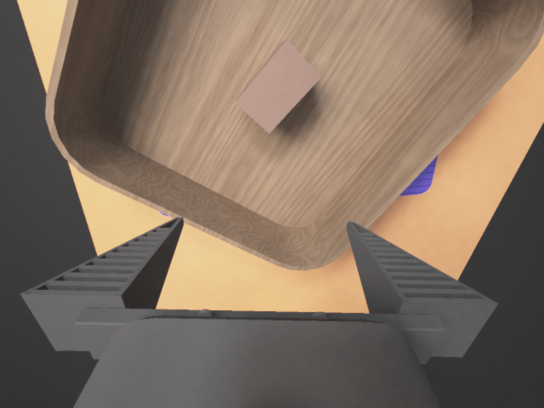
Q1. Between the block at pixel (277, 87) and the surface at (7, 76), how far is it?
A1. About 113.8 centimeters apart.

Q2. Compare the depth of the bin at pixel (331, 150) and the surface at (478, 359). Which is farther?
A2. The surface at (478, 359) is the more distant one.

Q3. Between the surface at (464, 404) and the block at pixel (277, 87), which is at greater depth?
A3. I think the surface at (464, 404).

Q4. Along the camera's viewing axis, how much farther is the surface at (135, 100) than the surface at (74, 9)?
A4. 9.7 centimeters more distance.

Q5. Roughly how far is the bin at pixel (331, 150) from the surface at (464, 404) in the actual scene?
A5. Looks like 272.2 centimeters.

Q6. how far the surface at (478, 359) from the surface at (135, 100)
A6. Looks like 237.7 centimeters.

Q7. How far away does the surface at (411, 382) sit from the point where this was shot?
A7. It's 6.4 centimeters away.

